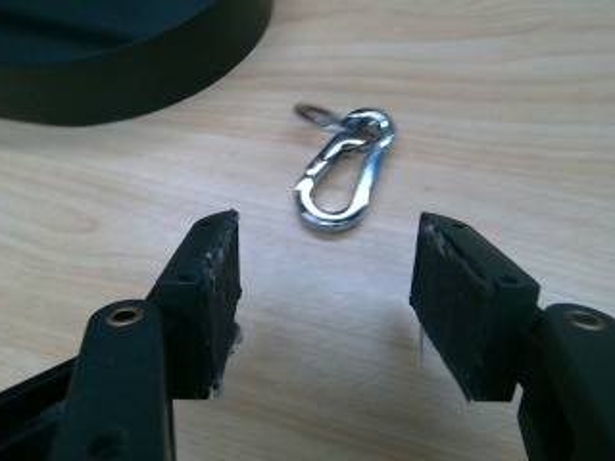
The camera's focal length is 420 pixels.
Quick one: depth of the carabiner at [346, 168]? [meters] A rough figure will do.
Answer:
0.15 meters from the camera.
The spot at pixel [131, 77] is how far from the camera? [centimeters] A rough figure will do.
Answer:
It's roughly 15 centimeters from the lens.
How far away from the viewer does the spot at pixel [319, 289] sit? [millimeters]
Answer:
Around 123 millimeters.
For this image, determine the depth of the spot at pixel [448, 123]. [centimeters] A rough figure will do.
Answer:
Maybe 15 centimeters.
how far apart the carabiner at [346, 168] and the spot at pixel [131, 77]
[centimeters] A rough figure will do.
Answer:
Roughly 8 centimeters.
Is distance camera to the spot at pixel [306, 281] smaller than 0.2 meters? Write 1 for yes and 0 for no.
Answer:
1
